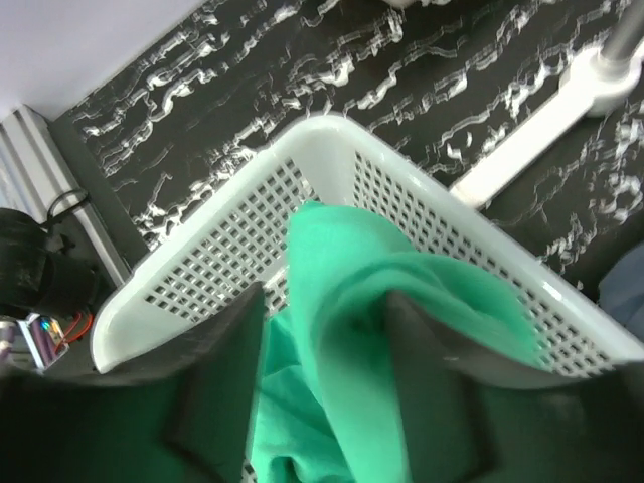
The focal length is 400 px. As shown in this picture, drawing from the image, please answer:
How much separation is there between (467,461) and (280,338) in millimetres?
257

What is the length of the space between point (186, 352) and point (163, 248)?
0.237m

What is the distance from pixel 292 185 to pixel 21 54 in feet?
1.476

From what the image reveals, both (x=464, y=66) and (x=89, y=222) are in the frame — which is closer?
(x=464, y=66)

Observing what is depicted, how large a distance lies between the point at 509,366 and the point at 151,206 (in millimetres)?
446

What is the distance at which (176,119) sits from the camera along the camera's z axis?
0.479 m

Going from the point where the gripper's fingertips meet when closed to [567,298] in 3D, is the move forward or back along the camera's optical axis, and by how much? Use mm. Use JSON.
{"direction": "forward", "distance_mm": 80}

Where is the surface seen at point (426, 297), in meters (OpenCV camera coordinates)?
(0.034, 0.018, 0.136)

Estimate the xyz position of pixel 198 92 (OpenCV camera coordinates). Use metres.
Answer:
(-0.157, -0.190, 0.484)

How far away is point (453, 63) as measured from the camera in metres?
0.416

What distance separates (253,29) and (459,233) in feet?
1.295

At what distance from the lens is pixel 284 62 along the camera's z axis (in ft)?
1.534

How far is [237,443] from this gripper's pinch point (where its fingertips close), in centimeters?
6.0

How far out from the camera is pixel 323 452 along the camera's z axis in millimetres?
231

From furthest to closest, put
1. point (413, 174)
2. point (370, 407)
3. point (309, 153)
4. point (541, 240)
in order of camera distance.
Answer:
point (541, 240) > point (309, 153) > point (413, 174) > point (370, 407)

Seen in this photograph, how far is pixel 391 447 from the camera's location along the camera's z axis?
0.143 m

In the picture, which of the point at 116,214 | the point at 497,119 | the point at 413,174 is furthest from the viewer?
the point at 116,214

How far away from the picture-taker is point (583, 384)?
39 millimetres

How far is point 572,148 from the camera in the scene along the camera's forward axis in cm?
36.2

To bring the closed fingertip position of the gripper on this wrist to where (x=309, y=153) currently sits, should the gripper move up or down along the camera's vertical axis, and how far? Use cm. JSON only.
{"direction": "up", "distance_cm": 9.4}

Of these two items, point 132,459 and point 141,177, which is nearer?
point 132,459

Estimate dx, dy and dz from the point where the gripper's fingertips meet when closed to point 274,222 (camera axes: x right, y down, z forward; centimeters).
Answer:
(-4.4, -4.0, 19.8)

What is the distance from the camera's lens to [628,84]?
1.116 feet

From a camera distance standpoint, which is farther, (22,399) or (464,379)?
(464,379)

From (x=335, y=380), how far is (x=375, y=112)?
34.2cm

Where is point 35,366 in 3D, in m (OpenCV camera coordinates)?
(-0.311, 0.130, 0.417)

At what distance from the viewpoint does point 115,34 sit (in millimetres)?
550
